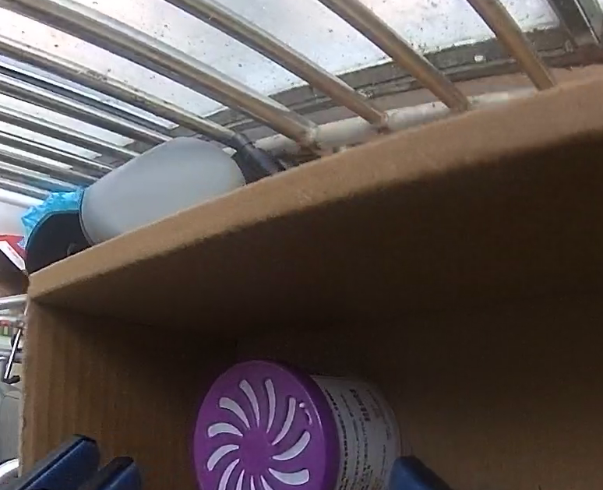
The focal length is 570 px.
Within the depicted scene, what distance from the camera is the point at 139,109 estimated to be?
794mm

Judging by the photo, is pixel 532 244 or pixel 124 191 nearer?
pixel 532 244

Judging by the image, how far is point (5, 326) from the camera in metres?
0.845

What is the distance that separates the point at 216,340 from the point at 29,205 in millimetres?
1264

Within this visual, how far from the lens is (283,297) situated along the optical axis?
19.3cm

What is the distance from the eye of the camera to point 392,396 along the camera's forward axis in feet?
0.716

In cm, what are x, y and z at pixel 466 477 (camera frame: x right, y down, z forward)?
(6.0, 8.1, 19.0)

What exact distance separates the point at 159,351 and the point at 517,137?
18.8cm

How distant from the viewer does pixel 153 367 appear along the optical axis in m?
0.235

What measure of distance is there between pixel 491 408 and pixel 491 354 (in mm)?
19

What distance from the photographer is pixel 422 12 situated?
0.548m

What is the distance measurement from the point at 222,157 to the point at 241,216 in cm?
63.6

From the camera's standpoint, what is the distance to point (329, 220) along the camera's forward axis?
12.5 cm

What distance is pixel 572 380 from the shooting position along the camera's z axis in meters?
0.173

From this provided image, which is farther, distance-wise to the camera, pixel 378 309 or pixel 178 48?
pixel 178 48

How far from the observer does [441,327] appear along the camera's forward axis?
21.1 centimetres

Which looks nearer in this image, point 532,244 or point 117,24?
point 532,244

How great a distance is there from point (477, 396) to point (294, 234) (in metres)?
0.105

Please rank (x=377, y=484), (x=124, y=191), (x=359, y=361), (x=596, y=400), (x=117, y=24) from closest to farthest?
(x=596, y=400) → (x=377, y=484) → (x=359, y=361) → (x=117, y=24) → (x=124, y=191)

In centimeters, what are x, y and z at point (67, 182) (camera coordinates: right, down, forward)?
(-48.9, -14.3, 115.6)

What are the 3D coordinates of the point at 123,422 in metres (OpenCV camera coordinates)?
(-0.072, 0.071, 0.219)

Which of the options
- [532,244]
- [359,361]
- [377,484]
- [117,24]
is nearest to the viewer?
[532,244]

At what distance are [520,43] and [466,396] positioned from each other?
386 mm
